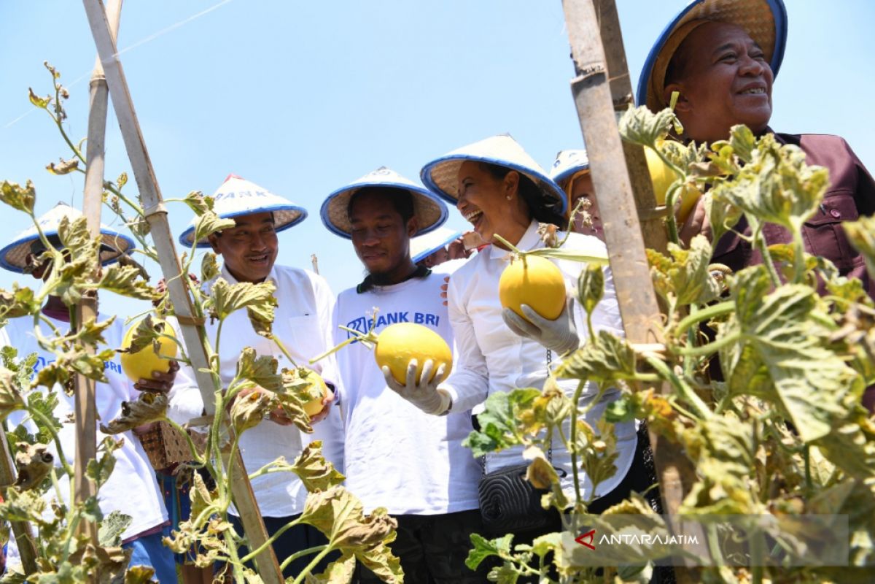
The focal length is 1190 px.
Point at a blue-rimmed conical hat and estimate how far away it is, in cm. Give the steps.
Location: (491, 155)
Opposite edges: (424, 166), (564, 193)
Size in the image = √((564 - 424)² + (193 - 166)²) = 143 px
Actual size ≈ 37.1 cm
Distance from the camera = focal length × actual size / size in the image = 1190 × 37.1 / 143 = 308.7 cm
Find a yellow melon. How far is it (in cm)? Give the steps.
Location: (410, 348)
Opposite edges: (376, 345), (451, 355)
Size in the image = √((451 - 376)² + (355 - 345)²) = 76 px
Actual size ≈ 17.4 cm
Distance from the camera = focal length × actual size / size in the image = 1190 × 17.4 / 76 = 272.4 cm
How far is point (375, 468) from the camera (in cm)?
313.3
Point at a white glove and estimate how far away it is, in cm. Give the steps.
Location: (545, 328)
Opposite edges: (502, 316), (579, 339)
Size in the image = √((579 - 502)² + (339 - 316)²) = 80 px
Actual size ≈ 17.5 cm
Distance from the camera = focal length × actual size / size in the image = 1190 × 17.5 / 80 = 260.3 cm
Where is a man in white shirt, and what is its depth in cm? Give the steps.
Location: (292, 333)
Opposite edges: (249, 182), (292, 574)
Size in the image = √((292 - 249)² + (574 - 182)²) = 394 px
Actual size ≈ 112.6 cm
Distance from the camera = focal length × actual size / size in the image = 1190 × 112.6 / 394 = 340.1 cm
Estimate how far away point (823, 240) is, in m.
2.467
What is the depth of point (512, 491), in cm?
271.2
